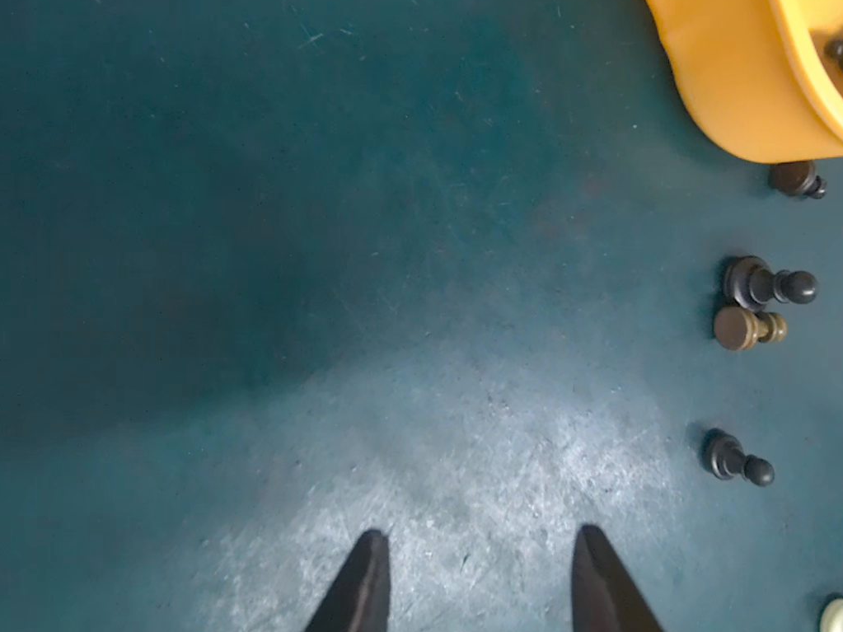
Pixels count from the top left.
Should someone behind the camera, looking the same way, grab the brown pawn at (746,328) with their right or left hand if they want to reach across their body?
left

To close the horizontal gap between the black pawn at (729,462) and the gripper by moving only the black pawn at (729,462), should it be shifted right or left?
left

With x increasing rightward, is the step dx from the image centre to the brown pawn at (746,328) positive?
yes

